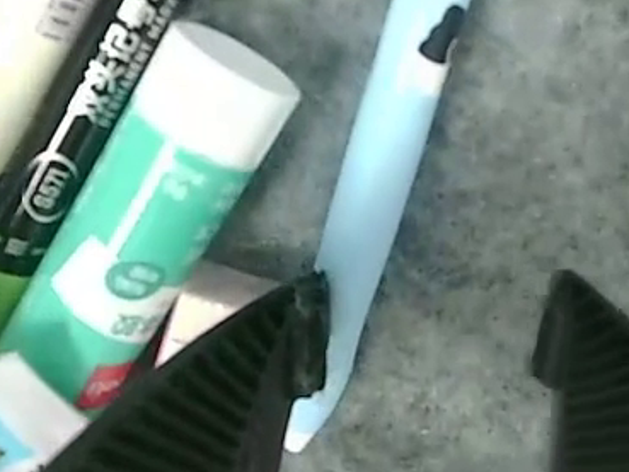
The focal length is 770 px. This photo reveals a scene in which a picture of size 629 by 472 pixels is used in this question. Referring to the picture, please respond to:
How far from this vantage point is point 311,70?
0.113m

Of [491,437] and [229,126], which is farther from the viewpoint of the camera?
[491,437]

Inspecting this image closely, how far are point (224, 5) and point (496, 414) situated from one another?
0.083 meters

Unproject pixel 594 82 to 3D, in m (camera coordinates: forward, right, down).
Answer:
(0.112, 0.042, -0.023)

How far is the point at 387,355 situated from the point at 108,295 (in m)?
0.049

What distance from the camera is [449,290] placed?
0.127 metres

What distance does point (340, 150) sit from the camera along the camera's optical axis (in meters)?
0.118

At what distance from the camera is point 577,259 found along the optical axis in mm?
124

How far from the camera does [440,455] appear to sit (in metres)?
0.141

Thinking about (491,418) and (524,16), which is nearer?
(524,16)

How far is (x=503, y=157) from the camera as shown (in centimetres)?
11.7

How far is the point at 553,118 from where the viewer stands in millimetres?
114

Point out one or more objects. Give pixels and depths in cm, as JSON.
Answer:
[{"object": "light-blue pen", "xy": [409, 51], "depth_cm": 10.4}, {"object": "glue stick", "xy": [154, 224], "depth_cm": 10.4}]

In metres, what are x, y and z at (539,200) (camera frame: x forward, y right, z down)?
(0.120, 0.036, -0.006)

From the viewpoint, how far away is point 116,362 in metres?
0.115

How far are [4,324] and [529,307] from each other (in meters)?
0.081
